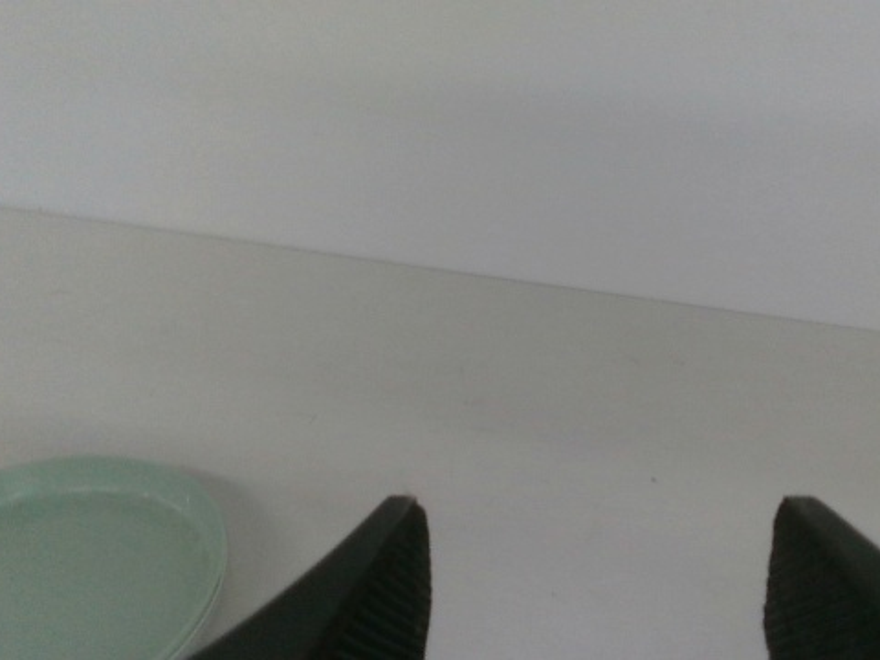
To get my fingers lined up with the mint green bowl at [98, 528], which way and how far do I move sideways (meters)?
Left 0.257 meters.
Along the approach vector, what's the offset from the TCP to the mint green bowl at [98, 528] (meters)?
Around 0.283 meters.
